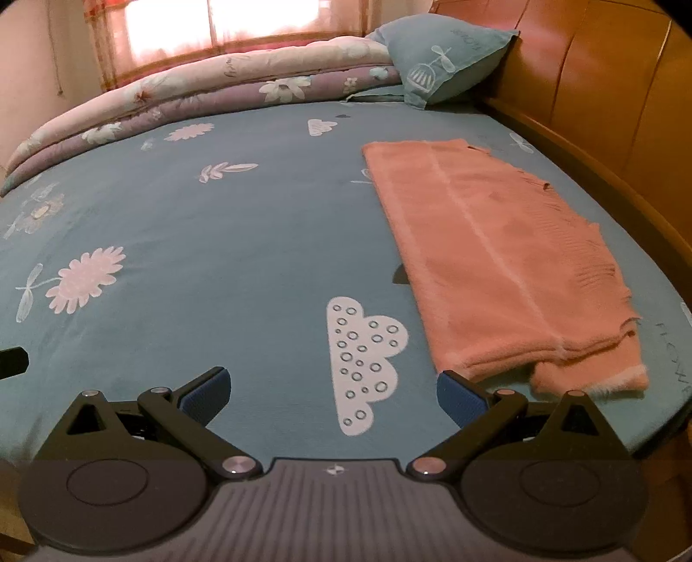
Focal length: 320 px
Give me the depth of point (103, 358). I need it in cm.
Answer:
About 26.1 cm.
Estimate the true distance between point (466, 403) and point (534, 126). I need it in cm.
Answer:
79.5 cm or so.
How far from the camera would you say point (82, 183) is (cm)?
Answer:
61.9 cm.
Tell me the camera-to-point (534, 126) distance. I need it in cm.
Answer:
That's 59.0 cm.
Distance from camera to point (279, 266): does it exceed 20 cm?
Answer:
yes
